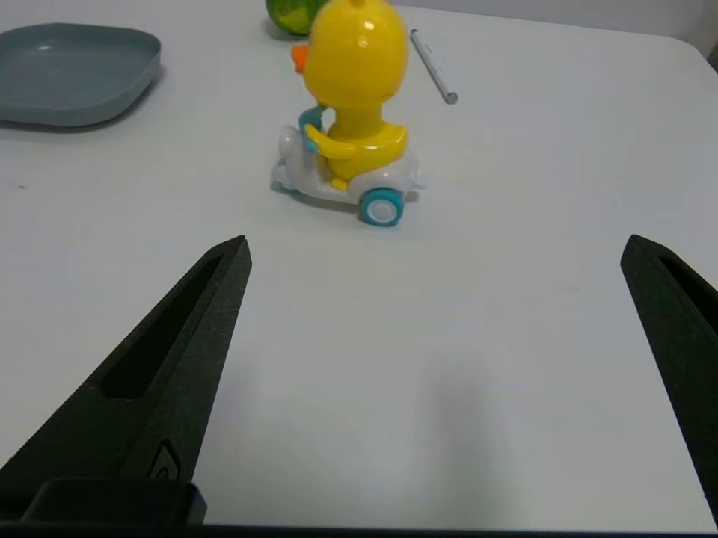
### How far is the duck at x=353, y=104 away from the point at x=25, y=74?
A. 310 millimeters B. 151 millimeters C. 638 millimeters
A

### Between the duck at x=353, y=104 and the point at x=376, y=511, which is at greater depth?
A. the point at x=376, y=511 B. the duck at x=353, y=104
B

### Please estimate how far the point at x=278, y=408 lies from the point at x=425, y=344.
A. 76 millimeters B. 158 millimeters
A

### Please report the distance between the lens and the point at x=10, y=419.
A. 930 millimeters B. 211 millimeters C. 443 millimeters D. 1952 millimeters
B

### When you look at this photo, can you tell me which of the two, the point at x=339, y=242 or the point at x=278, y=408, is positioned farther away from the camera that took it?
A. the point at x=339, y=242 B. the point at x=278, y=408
A

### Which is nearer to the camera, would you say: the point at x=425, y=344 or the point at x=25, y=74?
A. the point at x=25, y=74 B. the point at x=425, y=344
B

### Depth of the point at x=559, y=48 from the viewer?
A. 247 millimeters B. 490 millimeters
B

